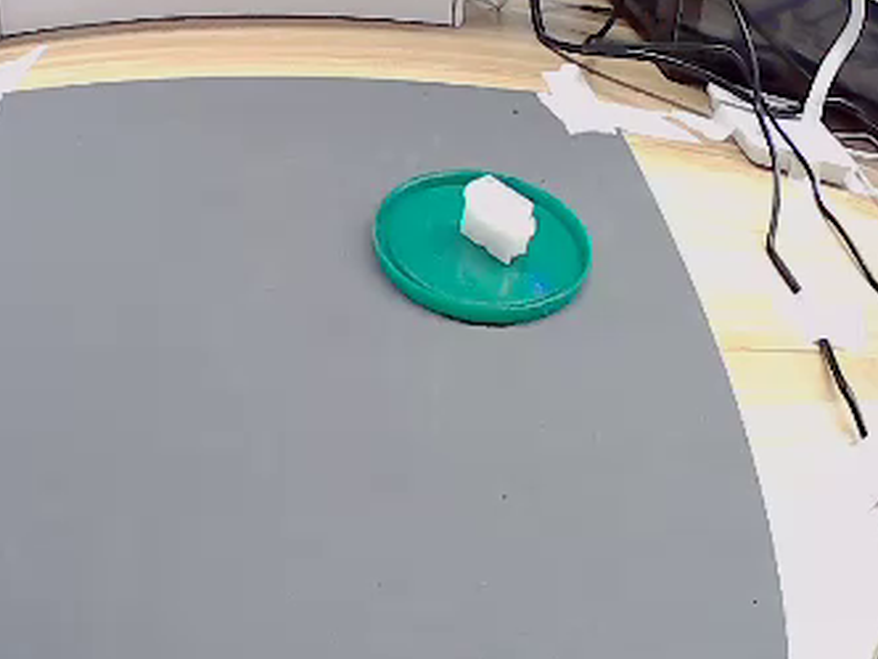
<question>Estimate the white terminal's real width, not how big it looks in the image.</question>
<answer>My estimate is 3.0 centimeters.</answer>
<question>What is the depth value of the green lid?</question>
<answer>It's about 28.0 centimeters away.</answer>
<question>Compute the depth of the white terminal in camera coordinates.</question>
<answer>27.5 centimeters from the camera.</answer>
